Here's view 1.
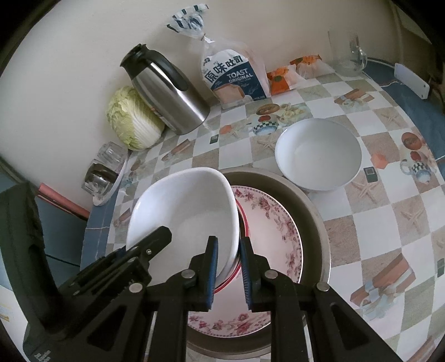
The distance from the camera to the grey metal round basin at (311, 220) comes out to 15.3 centimetres.
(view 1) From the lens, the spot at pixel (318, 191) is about 16.3 centimetres away.
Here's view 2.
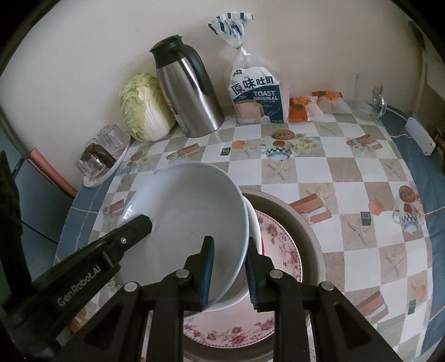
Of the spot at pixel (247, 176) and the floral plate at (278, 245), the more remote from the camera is the spot at pixel (247, 176).
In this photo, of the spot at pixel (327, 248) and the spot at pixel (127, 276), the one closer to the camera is the spot at pixel (127, 276).
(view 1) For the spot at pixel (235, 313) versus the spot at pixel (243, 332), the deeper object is the spot at pixel (235, 313).
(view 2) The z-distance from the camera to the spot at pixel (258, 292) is 6.7 centimetres.
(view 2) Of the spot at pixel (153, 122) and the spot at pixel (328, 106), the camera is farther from the spot at pixel (153, 122).
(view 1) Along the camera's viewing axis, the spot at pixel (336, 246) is 17.3 centimetres out.
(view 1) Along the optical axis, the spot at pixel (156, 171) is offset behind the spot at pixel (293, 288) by 35.9 centimetres.
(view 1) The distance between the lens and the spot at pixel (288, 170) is 20.3 centimetres.
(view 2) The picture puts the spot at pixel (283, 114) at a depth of 35.1 centimetres.
